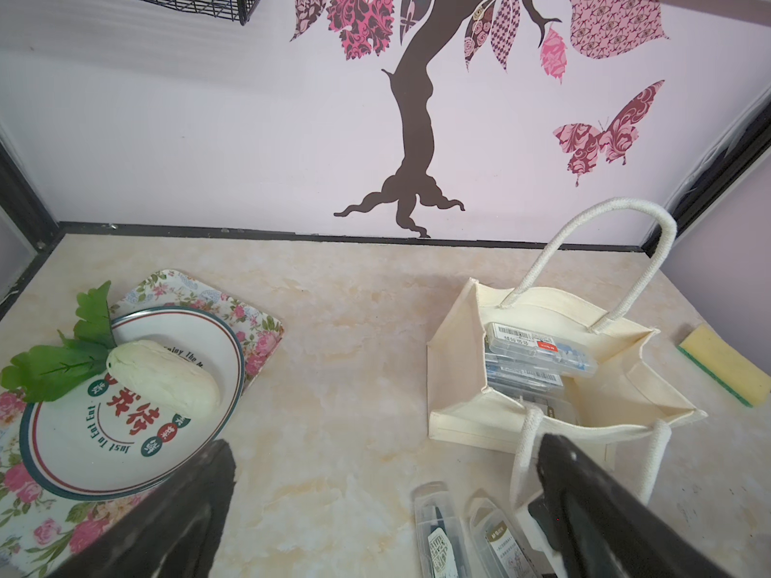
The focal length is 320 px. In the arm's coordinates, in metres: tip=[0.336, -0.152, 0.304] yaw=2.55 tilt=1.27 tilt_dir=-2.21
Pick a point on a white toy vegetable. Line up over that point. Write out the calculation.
White toy vegetable: at (171, 382)
Where the gripper would land: (331, 573)
Error right in the picture ≈ -0.180 m
Error up in the picture ≈ 0.131 m
Picture right, in the arm's axes = (cos(yaw), sin(yaw)) = (cos(2.55), sin(2.55)) = (-0.830, 0.558)
Picture up, in the arm's axes = (-sin(yaw), cos(yaw)) = (-0.558, -0.830)
Move = error right × picture right + error up × picture up = -0.180 × (-0.830, 0.558) + 0.131 × (-0.558, -0.830) = (0.076, -0.209) m
Goal = tip + move = (0.336, -0.152) + (0.076, -0.209) = (0.412, -0.361) m
Length of the move = √(0.076² + (-0.209)²) = 0.222 m
Lined up before the move (within 0.02 m)? 0.222 ≥ 0.02, so no
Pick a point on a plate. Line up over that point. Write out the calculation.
Plate: at (104, 442)
Where the gripper would land: (331, 573)
Error right in the picture ≈ -0.237 m
Error up in the picture ≈ 0.089 m
Picture right, in the arm's axes = (cos(yaw), sin(yaw)) = (cos(2.55), sin(2.55)) = (-0.830, 0.558)
Picture up, in the arm's axes = (-sin(yaw), cos(yaw)) = (-0.558, -0.830)
Move = error right × picture right + error up × picture up = -0.237 × (-0.830, 0.558) + 0.089 × (-0.558, -0.830) = (0.147, -0.206) m
Goal = tip + move = (0.336, -0.152) + (0.147, -0.206) = (0.483, -0.358) m
Length of the move = √(0.147² + (-0.206)²) = 0.253 m
Lined up before the move (within 0.02 m)? 0.253 ≥ 0.02, so no
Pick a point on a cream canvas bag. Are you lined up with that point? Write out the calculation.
Cream canvas bag: at (627, 396)
Where the gripper would land: (331, 573)
Error right in the picture ≈ 0.299 m
Error up in the picture ≈ 0.134 m
Picture right, in the arm's axes = (cos(yaw), sin(yaw)) = (cos(2.55), sin(2.55)) = (-0.830, 0.558)
Picture up, in the arm's axes = (-sin(yaw), cos(yaw)) = (-0.558, -0.830)
Move = error right × picture right + error up × picture up = 0.299 × (-0.830, 0.558) + 0.134 × (-0.558, -0.830) = (-0.323, 0.056) m
Goal = tip + move = (0.336, -0.152) + (-0.323, 0.056) = (0.013, -0.096) m
Length of the move = √((-0.323)² + 0.056²) = 0.328 m
Lined up (within 0.02 m)? 0.328 ≥ 0.02, so no
